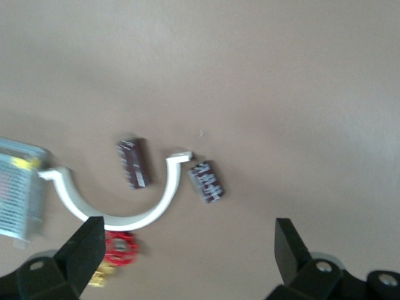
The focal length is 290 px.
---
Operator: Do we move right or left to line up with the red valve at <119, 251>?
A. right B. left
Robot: B.
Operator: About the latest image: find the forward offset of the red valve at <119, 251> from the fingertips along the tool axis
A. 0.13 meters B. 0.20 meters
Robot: B.
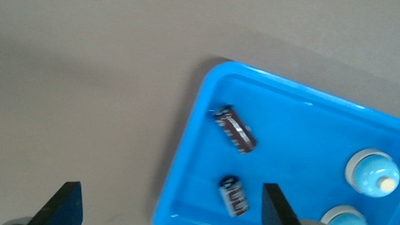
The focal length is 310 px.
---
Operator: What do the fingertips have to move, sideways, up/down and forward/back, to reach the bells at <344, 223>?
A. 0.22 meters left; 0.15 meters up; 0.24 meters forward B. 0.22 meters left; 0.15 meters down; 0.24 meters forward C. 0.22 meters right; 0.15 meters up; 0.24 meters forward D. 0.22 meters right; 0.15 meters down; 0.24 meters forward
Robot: D.
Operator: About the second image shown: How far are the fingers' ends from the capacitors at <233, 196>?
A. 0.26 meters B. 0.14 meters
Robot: A.
